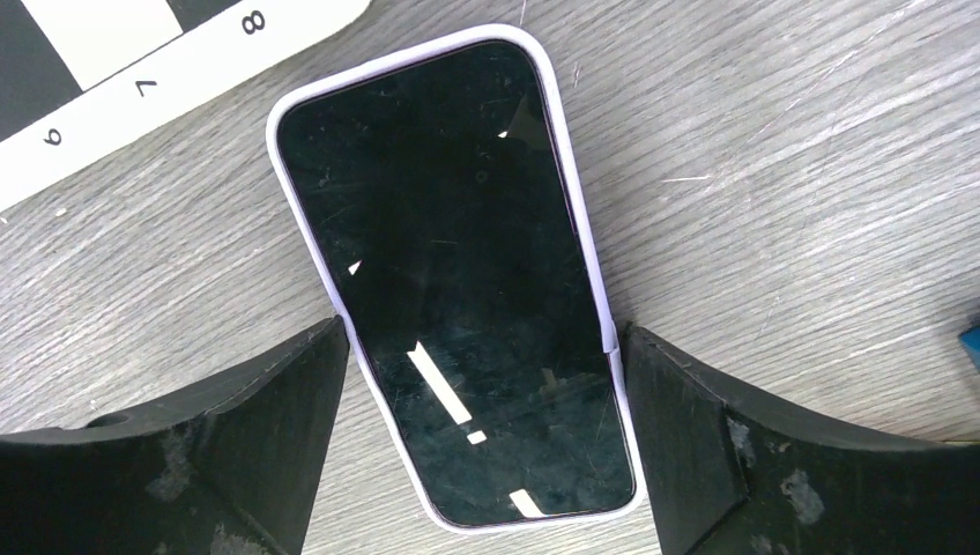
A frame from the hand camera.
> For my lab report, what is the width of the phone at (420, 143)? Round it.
about 3 in
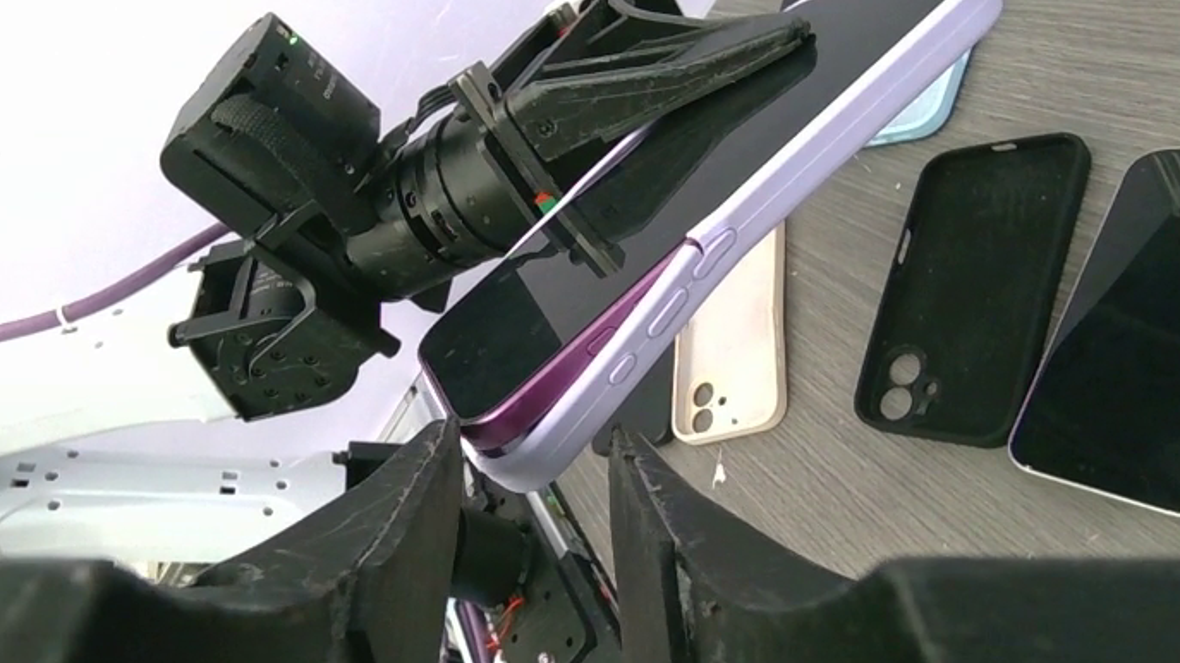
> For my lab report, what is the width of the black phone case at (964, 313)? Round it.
about 3 in
